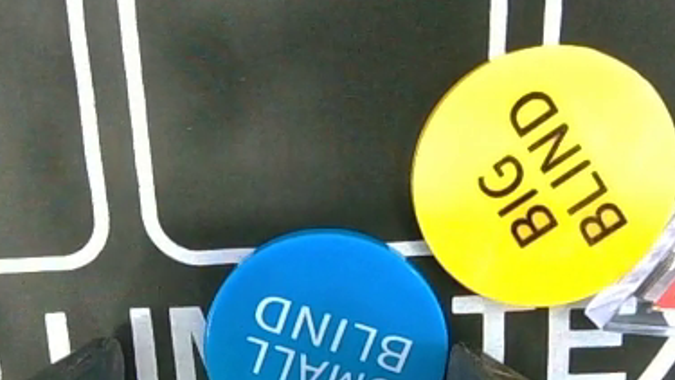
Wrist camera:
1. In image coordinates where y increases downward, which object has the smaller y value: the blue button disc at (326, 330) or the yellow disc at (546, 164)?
the yellow disc
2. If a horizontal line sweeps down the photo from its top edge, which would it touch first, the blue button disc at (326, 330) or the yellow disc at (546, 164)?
the yellow disc
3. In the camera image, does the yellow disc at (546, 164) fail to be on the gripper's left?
yes
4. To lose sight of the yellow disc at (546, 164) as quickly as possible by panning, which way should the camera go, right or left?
left
